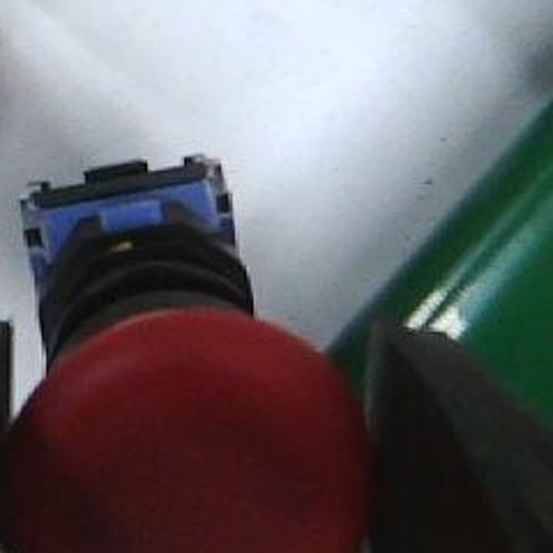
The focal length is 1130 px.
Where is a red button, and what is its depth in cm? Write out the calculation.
Pixel: (187, 457)
Edges: (5, 489), (369, 489)
Span in pixels = 369 - 5 = 364 px
Physical span ~ 3.6 cm
Depth = focal length * physical span / span in pixels = 1130 * 3.6 / 364 = 11.2 cm
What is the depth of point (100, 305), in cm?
15.3
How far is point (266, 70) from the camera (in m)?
0.267
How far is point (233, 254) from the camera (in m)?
0.179
